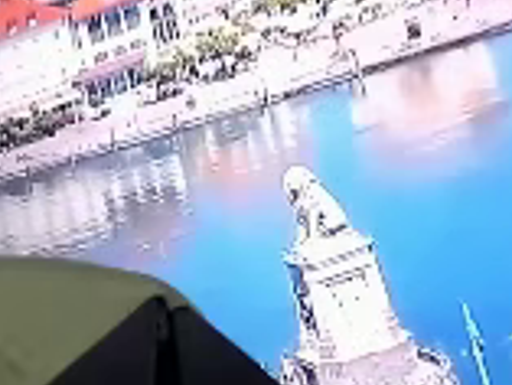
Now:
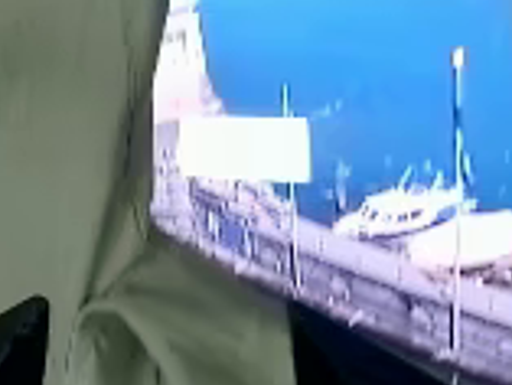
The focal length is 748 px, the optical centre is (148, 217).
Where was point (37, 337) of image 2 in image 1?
on the gripper
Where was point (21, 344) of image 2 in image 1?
on the gripper
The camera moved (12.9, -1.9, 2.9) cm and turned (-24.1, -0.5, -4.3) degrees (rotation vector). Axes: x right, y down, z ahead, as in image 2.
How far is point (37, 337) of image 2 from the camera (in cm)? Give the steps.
Match in image 1: it moves with the camera, so can't triangulate
Depth ~ 18.5 cm
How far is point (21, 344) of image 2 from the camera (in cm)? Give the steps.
Match in image 1: it moves with the camera, so can't triangulate
Depth ~ 17.0 cm
